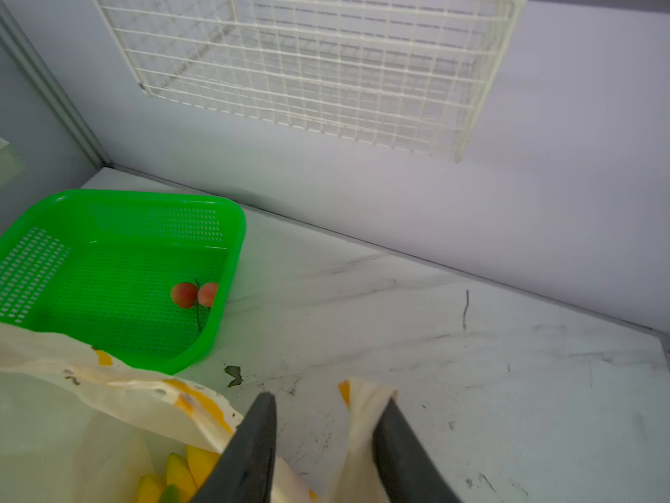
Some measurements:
The distance from the camera to pixel (285, 343) is 0.431 metres.
The distance from the camera to the bright green perforated plastic basket at (141, 196) is 0.457 metres.
The distance from the camera to pixel (281, 145) is 0.452 metres.
The distance from the camera to pixel (566, 432) is 0.386 metres.
